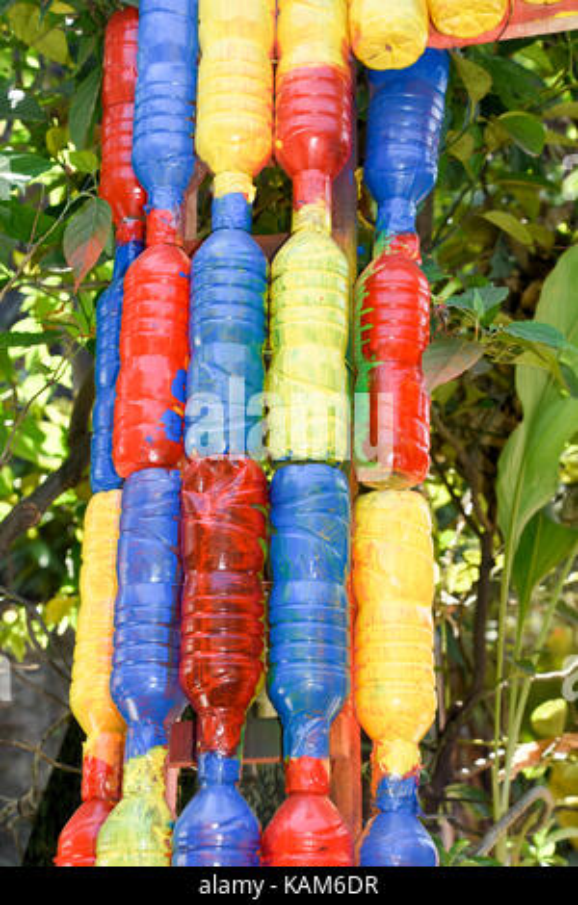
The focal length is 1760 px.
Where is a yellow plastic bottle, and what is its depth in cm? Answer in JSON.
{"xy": [394, 626], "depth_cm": 133.9}
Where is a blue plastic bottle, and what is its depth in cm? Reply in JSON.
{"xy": [307, 603], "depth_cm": 132.1}
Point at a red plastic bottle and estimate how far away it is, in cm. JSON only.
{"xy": [224, 594], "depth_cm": 132.7}
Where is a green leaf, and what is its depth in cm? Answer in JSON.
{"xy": [87, 237], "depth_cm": 156.6}
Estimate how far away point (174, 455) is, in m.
1.41
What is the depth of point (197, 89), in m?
1.48
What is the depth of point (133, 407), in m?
1.42
